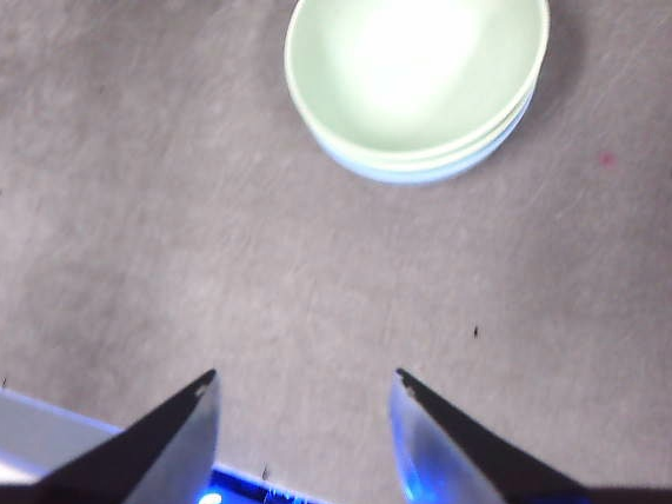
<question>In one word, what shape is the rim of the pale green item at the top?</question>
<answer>Round</answer>
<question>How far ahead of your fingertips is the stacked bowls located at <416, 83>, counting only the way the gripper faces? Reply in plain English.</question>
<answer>Around 27.3 cm forward.</answer>
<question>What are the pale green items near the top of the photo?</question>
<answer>Stacked bowls</answer>
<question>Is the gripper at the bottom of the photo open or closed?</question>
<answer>It is open</answer>
